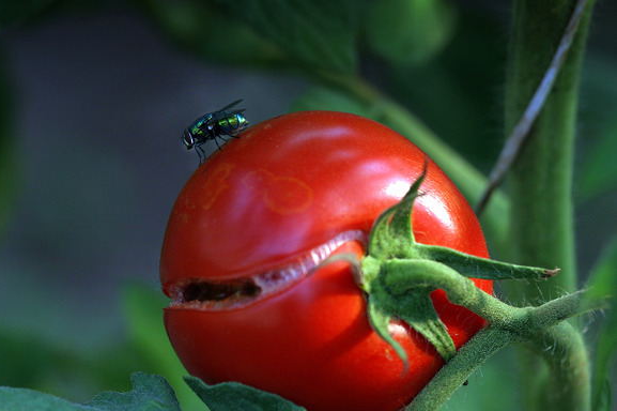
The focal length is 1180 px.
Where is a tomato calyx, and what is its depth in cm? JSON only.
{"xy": [420, 275], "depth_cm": 15.5}
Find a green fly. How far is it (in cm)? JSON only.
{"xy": [214, 127], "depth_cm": 18.3}
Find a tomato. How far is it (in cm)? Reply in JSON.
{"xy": [286, 275], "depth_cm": 15.8}
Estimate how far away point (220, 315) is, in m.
0.160
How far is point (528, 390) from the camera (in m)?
0.217
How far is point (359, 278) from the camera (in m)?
0.156
